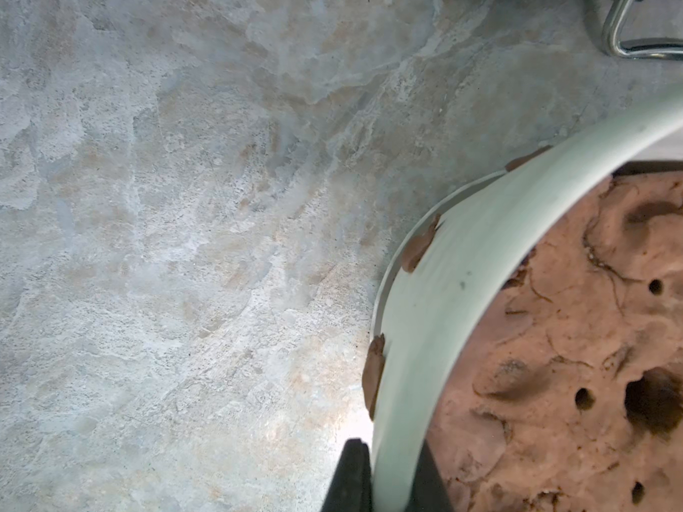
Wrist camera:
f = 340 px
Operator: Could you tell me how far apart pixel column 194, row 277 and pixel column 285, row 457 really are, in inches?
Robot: They're about 5.5 in apart.
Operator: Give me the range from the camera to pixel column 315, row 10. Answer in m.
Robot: I'd say 0.233 m.
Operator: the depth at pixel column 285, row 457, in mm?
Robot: The depth is 253 mm.
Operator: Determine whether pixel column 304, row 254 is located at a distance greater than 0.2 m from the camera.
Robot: yes
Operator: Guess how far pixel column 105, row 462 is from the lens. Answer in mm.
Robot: I'd say 271 mm.
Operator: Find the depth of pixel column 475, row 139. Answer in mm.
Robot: I'd estimate 222 mm.
